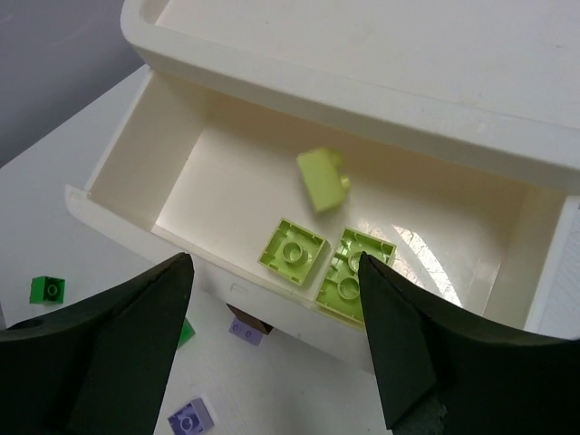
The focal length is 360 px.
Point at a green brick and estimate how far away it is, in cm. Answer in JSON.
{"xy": [47, 289], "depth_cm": 44.0}
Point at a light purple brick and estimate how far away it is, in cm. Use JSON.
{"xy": [246, 333], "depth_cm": 36.9}
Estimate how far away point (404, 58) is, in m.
0.17
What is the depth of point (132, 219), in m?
0.22
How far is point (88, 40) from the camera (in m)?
0.51
